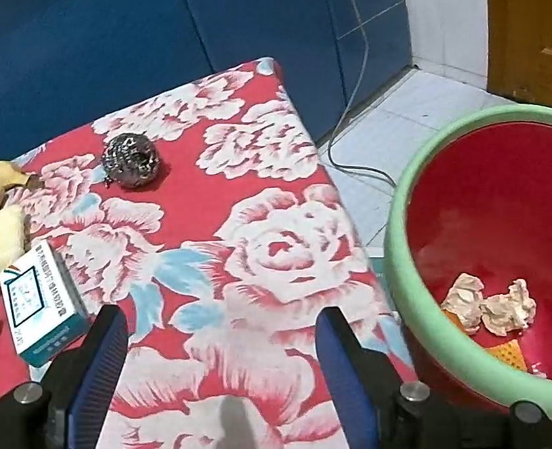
[request] Looking at this photo, what's the depth of pixel x=272, y=268 (centimetres)?
[reply] 23.0
[request] Now find how far pixel x=121, y=194 is from pixel x=448, y=268. In centimetres, please.
[reply] 34.3
[request] Quick one: depth of pixel x=121, y=194 (centimetres)?
[reply] 31.3
[request] Using depth, how far is pixel x=516, y=396 from pixel x=358, y=321 (centimetres)?
[reply] 9.3
[request] Determine whether pixel x=448, y=268 is positioned farther from the camera than pixel x=516, y=396.
[reply] Yes.
